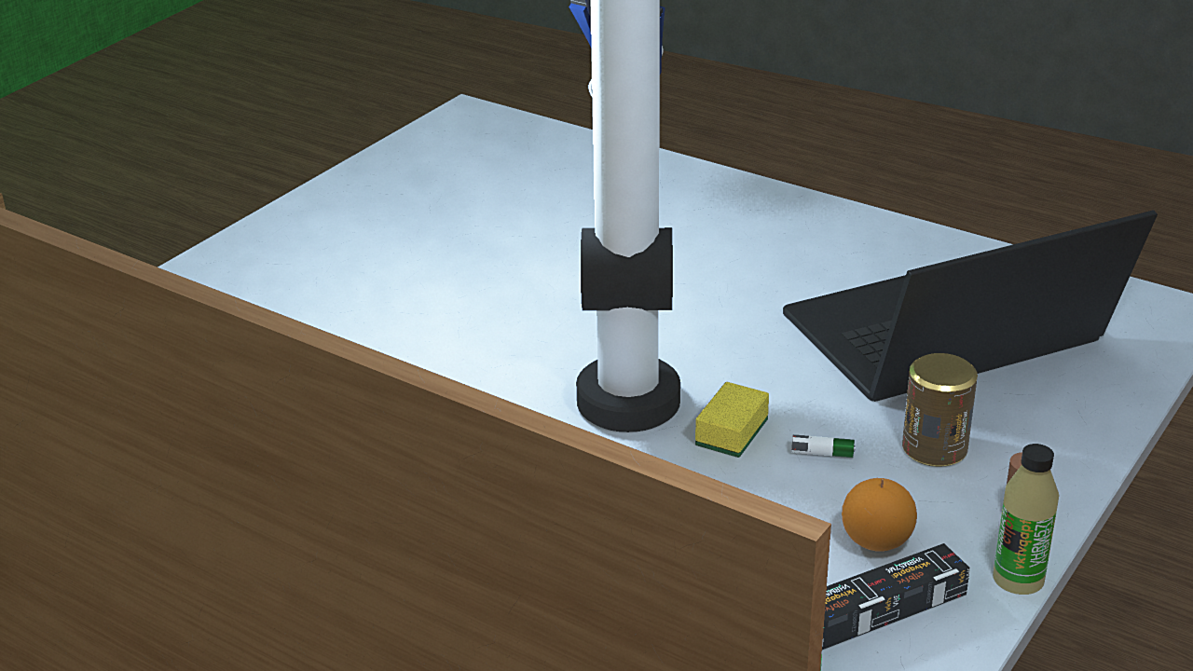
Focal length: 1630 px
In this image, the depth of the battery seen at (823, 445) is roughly 1.8m.
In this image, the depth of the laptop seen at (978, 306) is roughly 1.9m.
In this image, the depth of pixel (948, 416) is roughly 1.8m.
